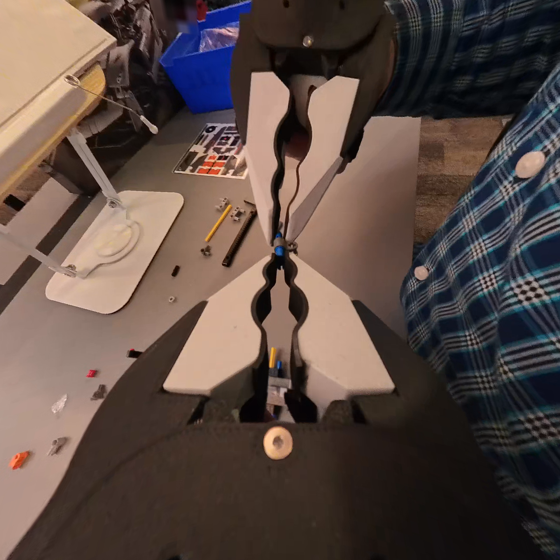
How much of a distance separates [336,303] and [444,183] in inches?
55.68

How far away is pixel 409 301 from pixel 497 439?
10.8cm

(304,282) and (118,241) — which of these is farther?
(118,241)

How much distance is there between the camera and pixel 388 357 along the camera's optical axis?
7.2 cm

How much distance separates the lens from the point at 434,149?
1.276 metres

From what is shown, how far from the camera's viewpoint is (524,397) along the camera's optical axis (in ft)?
0.292

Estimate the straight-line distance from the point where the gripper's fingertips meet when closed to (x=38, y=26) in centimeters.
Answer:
39.8

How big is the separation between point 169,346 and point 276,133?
13.3 cm

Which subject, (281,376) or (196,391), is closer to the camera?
(196,391)

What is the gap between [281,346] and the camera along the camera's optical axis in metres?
0.255

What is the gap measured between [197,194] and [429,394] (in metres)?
0.425

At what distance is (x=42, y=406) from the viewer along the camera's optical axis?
28.2cm

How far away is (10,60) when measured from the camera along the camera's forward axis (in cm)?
24.2

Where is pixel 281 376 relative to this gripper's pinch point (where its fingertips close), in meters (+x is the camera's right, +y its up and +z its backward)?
(0.001, -0.115, -0.090)

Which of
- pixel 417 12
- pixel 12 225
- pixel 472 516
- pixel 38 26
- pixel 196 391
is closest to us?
pixel 472 516

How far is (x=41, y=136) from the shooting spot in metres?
0.242

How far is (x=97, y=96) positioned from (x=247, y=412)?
1.342ft

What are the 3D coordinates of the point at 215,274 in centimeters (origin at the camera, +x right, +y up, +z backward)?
(-8.8, 0.7, -31.8)

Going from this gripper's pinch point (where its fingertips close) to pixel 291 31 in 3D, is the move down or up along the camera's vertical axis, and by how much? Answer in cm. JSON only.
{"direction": "up", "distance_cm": 12.2}

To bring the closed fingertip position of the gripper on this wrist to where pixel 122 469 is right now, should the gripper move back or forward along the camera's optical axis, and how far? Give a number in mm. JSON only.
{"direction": "back", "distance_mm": 106}

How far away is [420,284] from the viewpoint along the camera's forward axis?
180 millimetres

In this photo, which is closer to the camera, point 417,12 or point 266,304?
point 266,304

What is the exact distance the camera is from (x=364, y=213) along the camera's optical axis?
1.026 ft

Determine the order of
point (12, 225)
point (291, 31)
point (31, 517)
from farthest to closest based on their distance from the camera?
point (12, 225) → point (31, 517) → point (291, 31)

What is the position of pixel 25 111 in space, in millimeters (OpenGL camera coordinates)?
(-254, 169, -235)

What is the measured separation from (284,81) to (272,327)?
0.708ft

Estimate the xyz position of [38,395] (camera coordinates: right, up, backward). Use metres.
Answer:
(-0.298, -0.142, -0.289)
